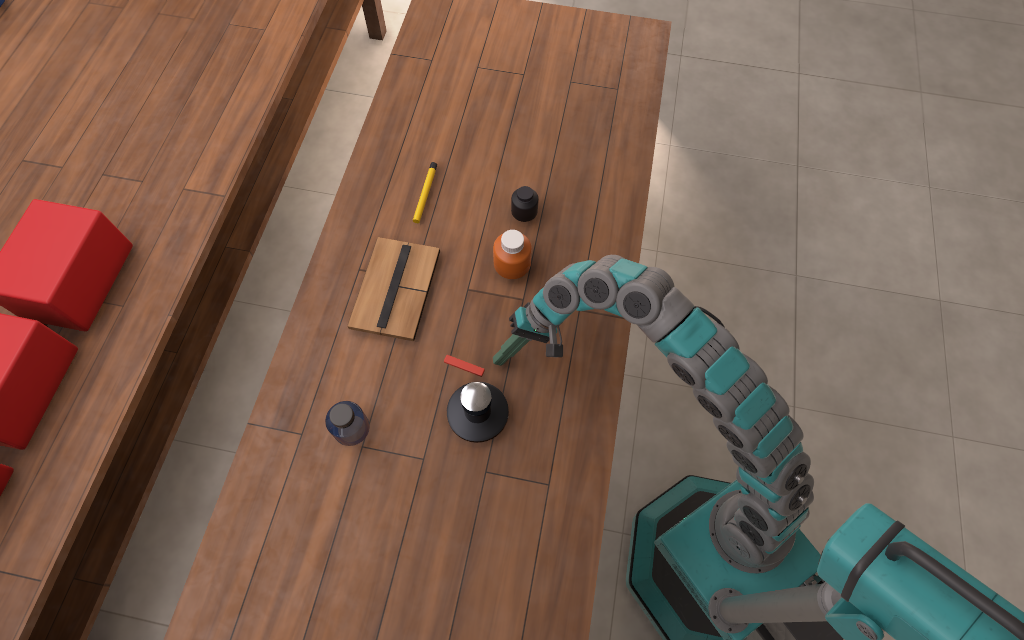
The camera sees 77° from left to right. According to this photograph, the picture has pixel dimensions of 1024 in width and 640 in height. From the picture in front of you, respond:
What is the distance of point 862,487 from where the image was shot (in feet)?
6.573

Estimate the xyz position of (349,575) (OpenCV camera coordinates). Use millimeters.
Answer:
(-284, 447, 1136)

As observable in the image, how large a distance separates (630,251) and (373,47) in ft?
6.240

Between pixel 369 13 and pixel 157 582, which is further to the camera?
pixel 369 13

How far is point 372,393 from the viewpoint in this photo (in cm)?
128.0

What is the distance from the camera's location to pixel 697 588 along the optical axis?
142.7 centimetres

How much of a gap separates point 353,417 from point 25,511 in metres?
0.849

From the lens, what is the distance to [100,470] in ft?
4.803

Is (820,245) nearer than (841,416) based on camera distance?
No

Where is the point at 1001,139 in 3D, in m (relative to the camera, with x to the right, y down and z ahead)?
(1.961, -0.723, 2.602)

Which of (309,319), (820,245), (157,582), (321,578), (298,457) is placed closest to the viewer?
(321,578)

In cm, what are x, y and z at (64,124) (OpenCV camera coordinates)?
(-129.7, -56.7, 188.3)

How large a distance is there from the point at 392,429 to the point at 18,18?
1.958 metres

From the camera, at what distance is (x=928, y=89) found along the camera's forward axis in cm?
271.4

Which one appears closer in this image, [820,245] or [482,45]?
[482,45]

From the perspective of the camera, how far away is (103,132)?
73.70 inches

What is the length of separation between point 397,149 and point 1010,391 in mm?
2108

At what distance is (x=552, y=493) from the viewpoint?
1.200m

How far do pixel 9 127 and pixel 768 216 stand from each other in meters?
2.481

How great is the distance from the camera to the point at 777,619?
3.686 feet

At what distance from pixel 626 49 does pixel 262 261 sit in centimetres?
143.9

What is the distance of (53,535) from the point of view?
4.584ft

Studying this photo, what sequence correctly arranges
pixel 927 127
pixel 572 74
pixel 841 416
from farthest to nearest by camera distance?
1. pixel 927 127
2. pixel 841 416
3. pixel 572 74
